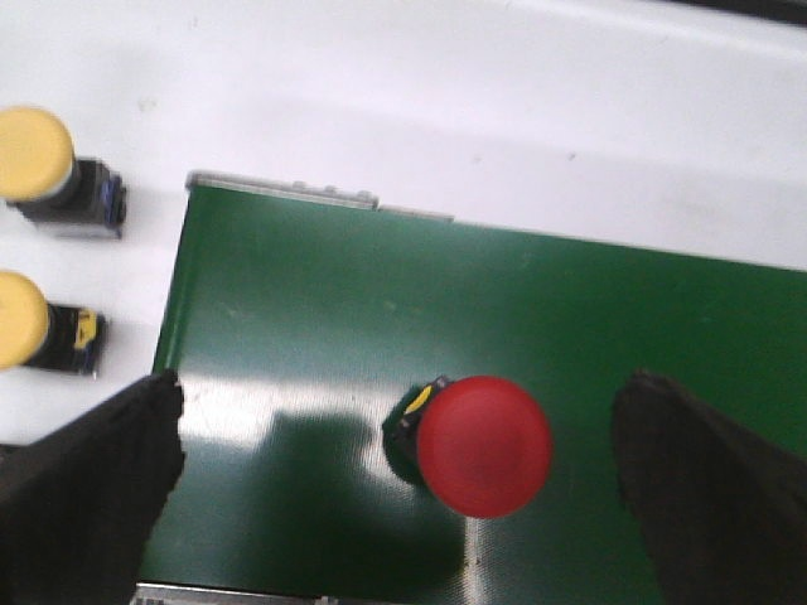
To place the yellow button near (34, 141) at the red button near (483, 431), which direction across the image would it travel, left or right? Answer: right
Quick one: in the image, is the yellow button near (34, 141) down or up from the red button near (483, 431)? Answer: up
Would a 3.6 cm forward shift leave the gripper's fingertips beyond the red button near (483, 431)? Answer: No
